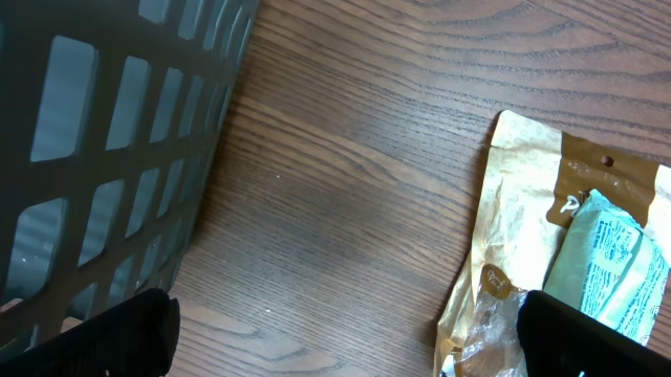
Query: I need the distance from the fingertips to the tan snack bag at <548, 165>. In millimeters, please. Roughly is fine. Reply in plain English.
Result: From the fingertips, the distance to the tan snack bag at <548, 165> comes to 187 mm.
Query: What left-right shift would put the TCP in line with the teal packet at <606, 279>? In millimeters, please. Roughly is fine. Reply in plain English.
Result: Relative to the jaws, the side-to-side position of the teal packet at <606, 279> is 155 mm right.
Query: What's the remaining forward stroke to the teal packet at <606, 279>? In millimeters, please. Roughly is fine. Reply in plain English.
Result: Looking down the gripper's axis, the fingertips are behind the teal packet at <606, 279> by 80 mm.
